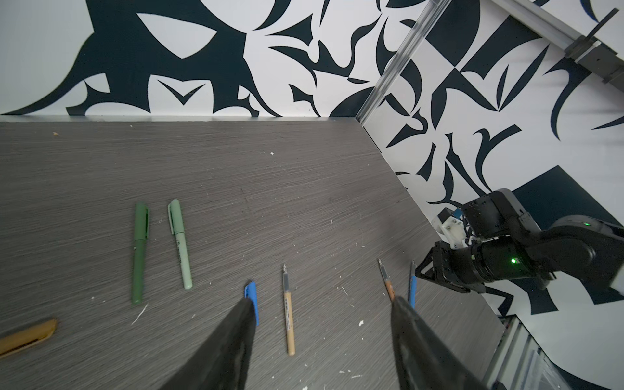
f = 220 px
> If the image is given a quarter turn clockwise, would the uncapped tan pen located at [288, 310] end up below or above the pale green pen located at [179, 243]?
below
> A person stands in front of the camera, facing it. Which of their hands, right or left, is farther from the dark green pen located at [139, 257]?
left
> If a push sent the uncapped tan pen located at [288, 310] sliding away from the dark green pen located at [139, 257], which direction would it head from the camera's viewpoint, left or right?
right
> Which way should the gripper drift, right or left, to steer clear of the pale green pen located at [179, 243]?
right
